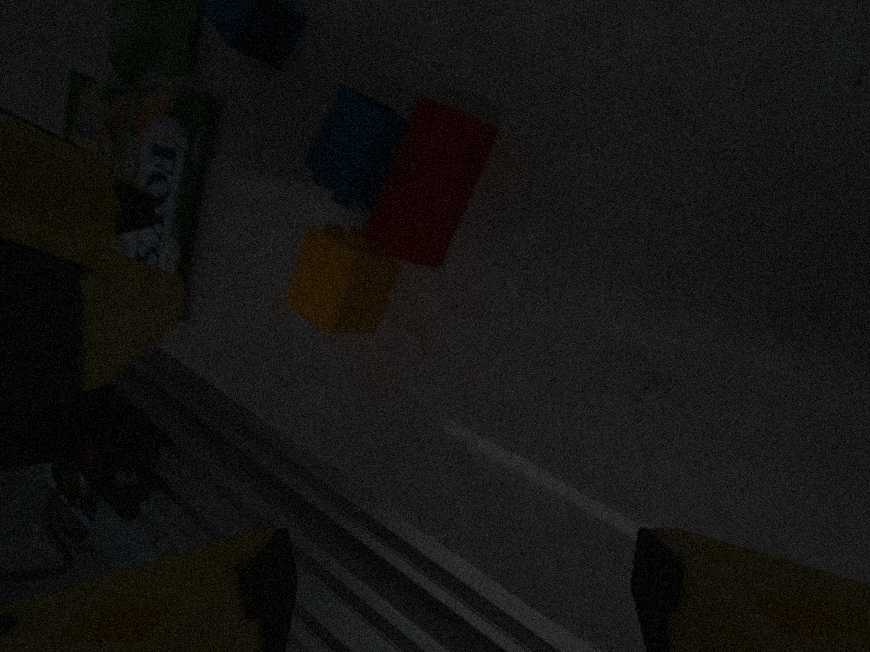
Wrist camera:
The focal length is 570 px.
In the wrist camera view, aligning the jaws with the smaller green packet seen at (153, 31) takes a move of 7.4 in left and 3.7 in up.
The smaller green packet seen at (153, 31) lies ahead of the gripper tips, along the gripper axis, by 12.8 in.
